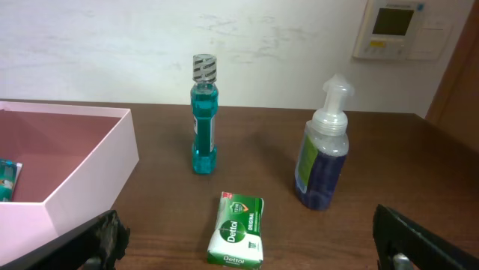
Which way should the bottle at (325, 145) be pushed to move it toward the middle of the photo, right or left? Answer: left
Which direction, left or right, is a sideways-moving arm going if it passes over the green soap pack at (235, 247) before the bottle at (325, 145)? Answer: right
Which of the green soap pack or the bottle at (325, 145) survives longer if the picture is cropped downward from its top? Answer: the green soap pack
